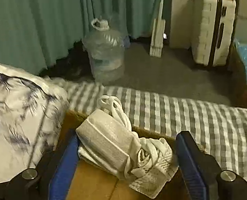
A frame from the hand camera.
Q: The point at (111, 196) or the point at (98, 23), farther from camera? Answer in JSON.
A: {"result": "point at (98, 23)"}
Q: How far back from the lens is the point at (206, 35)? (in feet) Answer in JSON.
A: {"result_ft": 4.8}
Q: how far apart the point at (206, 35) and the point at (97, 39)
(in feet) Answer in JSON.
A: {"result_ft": 2.7}
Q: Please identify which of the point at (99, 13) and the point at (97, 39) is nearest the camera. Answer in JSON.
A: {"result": "point at (97, 39)"}
